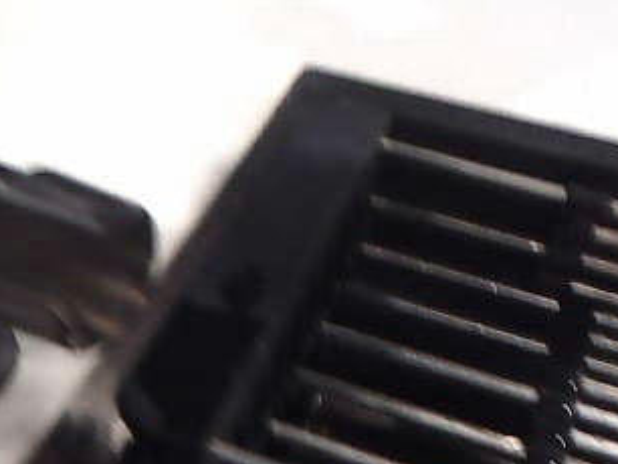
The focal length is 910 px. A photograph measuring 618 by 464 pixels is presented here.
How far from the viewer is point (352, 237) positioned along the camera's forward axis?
1.432 ft

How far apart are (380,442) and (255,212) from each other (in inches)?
4.39

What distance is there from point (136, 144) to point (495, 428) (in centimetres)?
20.1

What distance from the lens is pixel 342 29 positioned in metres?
0.51

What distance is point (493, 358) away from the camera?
42.9 cm

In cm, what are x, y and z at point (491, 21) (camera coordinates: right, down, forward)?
(10.0, -11.5, 52.6)

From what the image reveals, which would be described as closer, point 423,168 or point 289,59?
point 423,168

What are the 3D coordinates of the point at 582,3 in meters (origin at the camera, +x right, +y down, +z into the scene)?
(0.157, -0.131, 0.554)

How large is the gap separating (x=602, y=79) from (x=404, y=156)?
0.13 m

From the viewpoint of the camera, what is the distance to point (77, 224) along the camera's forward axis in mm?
219

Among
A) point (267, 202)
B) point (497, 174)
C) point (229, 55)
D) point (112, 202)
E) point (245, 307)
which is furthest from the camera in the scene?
point (229, 55)

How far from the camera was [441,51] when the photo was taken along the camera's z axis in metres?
0.50

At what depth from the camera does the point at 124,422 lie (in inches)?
11.23

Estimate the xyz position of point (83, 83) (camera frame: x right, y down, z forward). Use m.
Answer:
(-0.107, -0.070, 0.440)

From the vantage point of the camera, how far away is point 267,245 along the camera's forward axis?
0.35 meters

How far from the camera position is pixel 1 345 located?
0.966 feet

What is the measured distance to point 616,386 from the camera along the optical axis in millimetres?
413

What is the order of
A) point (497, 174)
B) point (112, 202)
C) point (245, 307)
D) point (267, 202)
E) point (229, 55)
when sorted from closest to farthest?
point (112, 202)
point (245, 307)
point (267, 202)
point (497, 174)
point (229, 55)

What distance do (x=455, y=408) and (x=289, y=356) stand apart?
0.282 ft

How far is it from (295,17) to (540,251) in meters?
0.19

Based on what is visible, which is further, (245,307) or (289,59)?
(289,59)

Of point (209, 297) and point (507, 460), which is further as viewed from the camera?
point (507, 460)

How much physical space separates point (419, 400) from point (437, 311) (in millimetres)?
49
